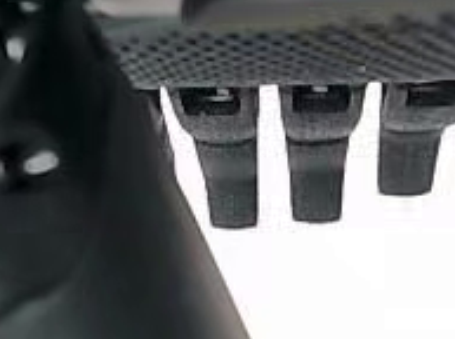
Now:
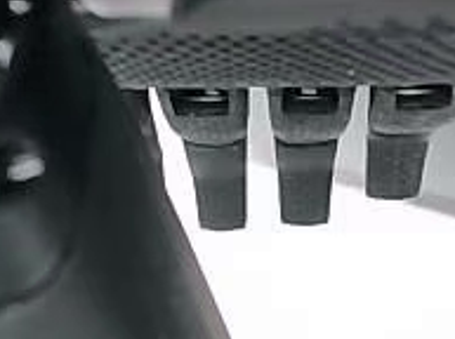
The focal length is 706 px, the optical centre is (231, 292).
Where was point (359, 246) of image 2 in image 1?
out of view
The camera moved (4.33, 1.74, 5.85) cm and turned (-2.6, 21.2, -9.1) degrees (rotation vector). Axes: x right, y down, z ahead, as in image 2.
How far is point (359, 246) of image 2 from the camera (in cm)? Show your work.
Same point in image 1: out of view, so can't triangulate
Depth ~ 55.8 cm
